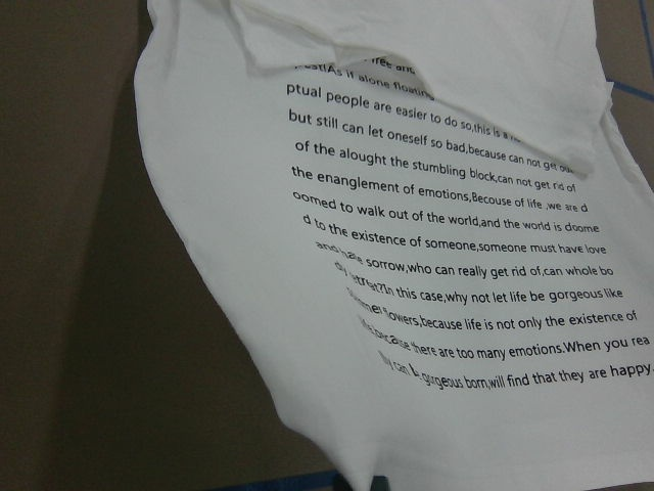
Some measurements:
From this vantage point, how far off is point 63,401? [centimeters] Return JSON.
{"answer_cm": 26.6}
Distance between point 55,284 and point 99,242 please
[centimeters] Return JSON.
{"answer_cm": 3.4}
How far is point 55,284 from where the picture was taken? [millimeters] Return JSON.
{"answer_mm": 274}
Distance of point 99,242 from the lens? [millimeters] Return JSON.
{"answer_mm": 287}
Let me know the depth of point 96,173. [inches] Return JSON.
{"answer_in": 11.4}
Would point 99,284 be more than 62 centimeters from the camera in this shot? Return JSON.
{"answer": false}
